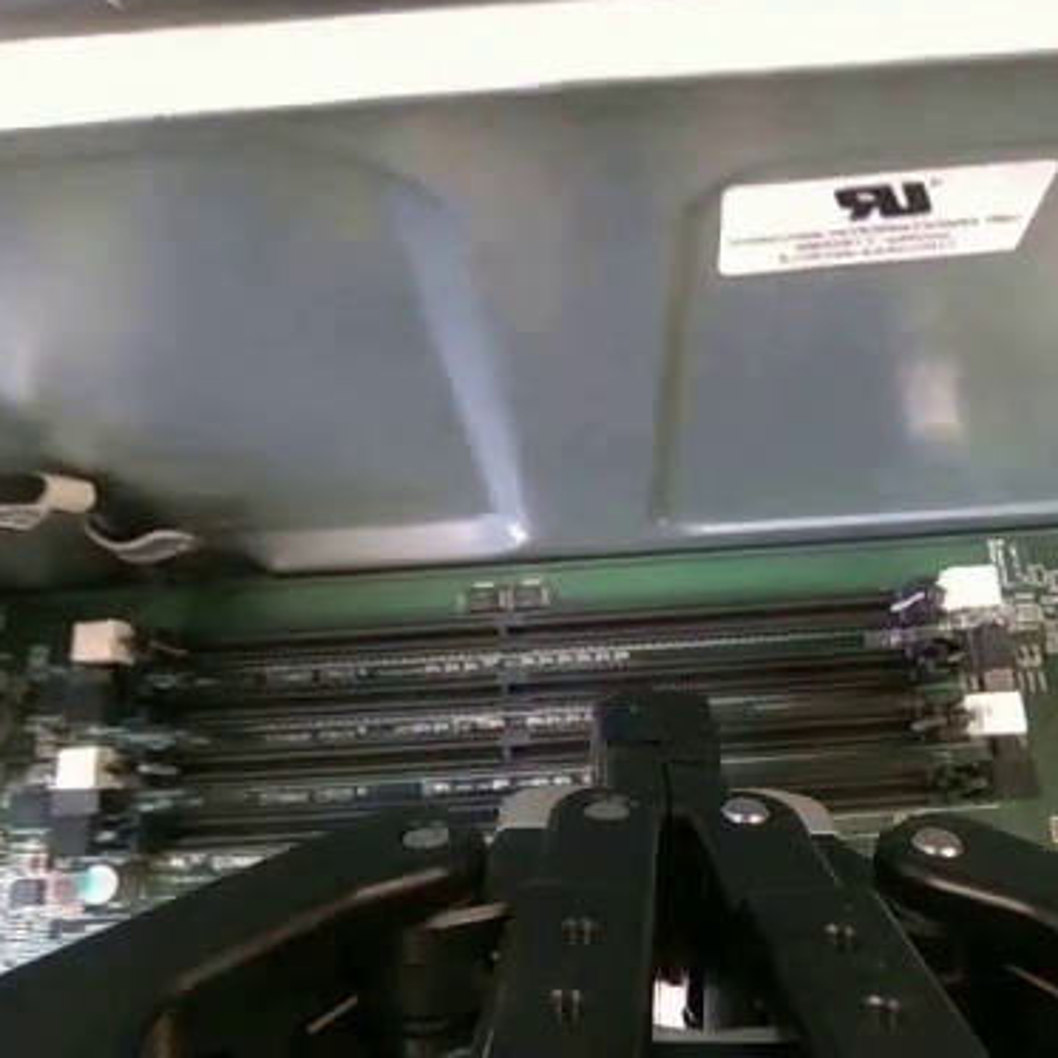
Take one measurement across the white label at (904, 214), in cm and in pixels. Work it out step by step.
True size ≈ 3.0 cm
Endpoints: (721, 231), (1040, 203)
Size in pixels = √((1040 - 721)² + (231 - 203)²) = 320 px
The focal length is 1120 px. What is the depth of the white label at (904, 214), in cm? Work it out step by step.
Distance from the camera = focal length · true size / size in pixels = 1120 · 3.0 / 320 = 10.5 cm
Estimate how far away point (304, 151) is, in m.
0.093
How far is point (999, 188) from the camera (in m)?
0.102
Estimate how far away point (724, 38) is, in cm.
6.8
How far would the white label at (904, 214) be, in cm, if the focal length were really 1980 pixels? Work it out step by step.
Distance from the camera = focal length · true size / size in pixels = 1980 · 3.0 / 320 = 18.6 cm
